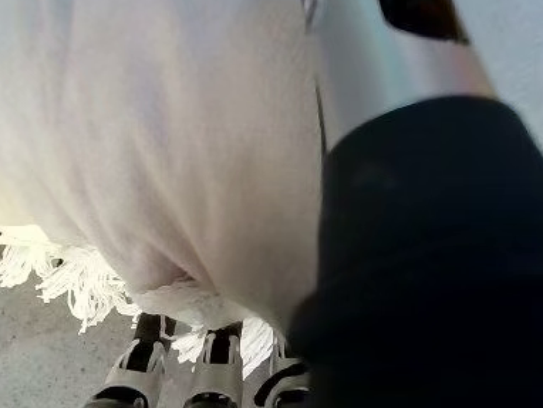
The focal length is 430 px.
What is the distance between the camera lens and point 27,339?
0.293 meters

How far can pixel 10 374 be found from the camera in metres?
0.283

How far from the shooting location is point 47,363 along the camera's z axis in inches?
11.68

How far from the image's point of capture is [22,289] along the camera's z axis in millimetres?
298

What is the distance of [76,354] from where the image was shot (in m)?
0.309

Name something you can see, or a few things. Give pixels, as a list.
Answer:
- cushion [132,93]
